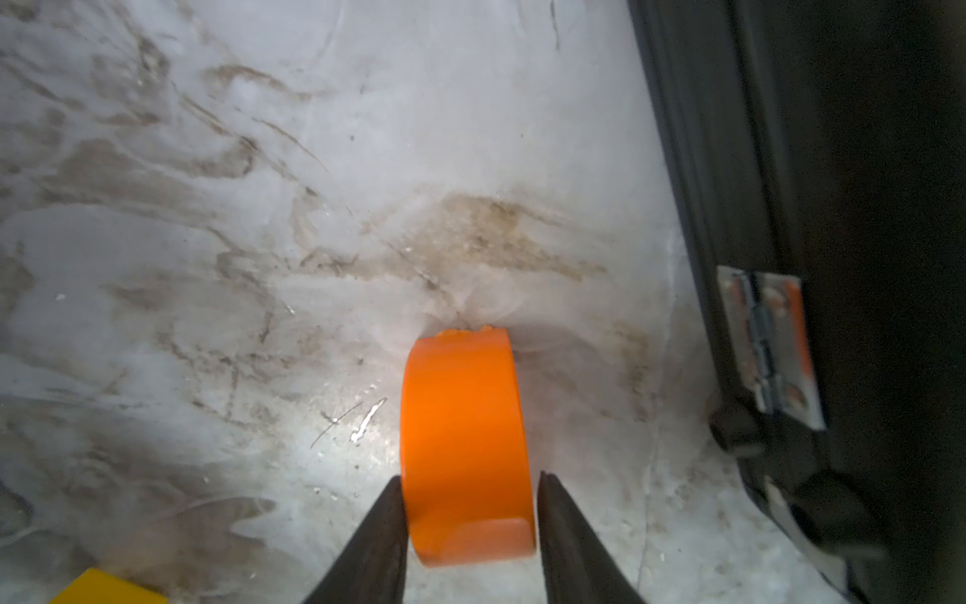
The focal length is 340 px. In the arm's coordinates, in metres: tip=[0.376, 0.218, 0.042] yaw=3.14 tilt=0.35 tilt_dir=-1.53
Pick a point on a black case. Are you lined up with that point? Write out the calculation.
Black case: pixel (810, 99)
Where the gripper would land: (478, 493)
Gap right in the picture ≈ 0.053 m
Gap up in the picture ≈ 0.084 m
Picture right, in the arm's axes = (cos(yaw), sin(yaw)) = (cos(3.14), sin(3.14)) = (-1.000, 0.002)
Picture up, in the arm's axes = (-sin(yaw), cos(yaw)) = (-0.002, -1.000)
Move = gap right × picture right + gap up × picture up = 0.053 × (-1.000, 0.002) + 0.084 × (-0.002, -1.000) = (-0.053, -0.084) m
New position = tip + move = (0.376, 0.218) + (-0.053, -0.084) = (0.323, 0.134) m
Distance to move = √((-0.053)² + (-0.084)²) = 0.099 m
Lined up (within 0.02 m)? 0.099 ≥ 0.02, so no
